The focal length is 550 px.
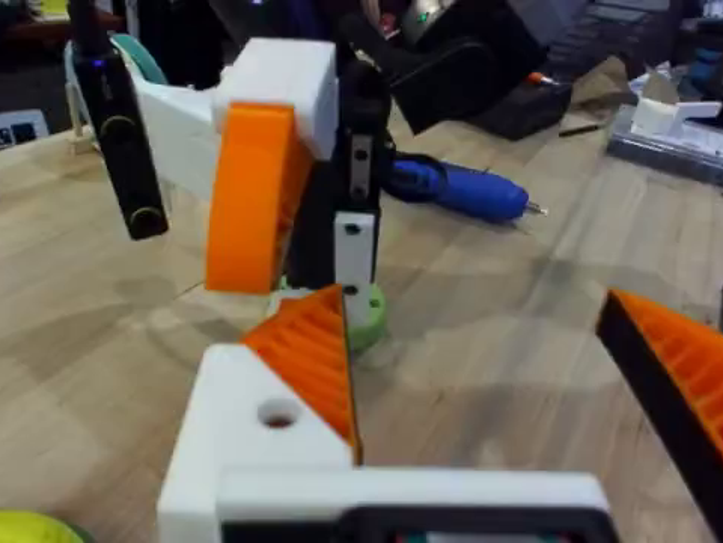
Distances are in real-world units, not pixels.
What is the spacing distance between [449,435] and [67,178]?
0.45m

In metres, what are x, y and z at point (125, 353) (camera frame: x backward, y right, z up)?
(-0.373, -0.162, -0.056)

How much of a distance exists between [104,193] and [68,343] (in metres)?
0.21

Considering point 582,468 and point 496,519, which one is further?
point 582,468

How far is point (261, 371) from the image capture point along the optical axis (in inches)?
5.58

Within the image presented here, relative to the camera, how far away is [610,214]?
645 mm

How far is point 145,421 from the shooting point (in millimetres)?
331

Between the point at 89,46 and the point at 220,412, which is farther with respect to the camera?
the point at 89,46

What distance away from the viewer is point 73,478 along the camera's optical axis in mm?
295

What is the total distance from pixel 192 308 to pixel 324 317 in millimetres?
277

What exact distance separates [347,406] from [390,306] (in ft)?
1.03

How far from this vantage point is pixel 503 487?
10.4cm

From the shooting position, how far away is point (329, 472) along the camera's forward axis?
0.356ft

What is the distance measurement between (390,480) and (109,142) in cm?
28.6

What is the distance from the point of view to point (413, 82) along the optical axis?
305 mm

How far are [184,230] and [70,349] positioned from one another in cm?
16.7

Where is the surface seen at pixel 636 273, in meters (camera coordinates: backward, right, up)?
(-0.548, 0.271, -0.002)

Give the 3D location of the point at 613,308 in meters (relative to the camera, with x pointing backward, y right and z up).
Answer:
(-0.185, 0.084, -0.012)

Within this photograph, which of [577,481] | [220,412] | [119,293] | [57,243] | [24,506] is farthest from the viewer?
[57,243]

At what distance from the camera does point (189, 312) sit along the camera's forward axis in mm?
415

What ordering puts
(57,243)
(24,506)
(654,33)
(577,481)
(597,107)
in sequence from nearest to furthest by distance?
(577,481), (24,506), (57,243), (597,107), (654,33)

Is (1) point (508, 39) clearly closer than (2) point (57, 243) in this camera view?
Yes

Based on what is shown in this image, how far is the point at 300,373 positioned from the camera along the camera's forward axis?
0.15m
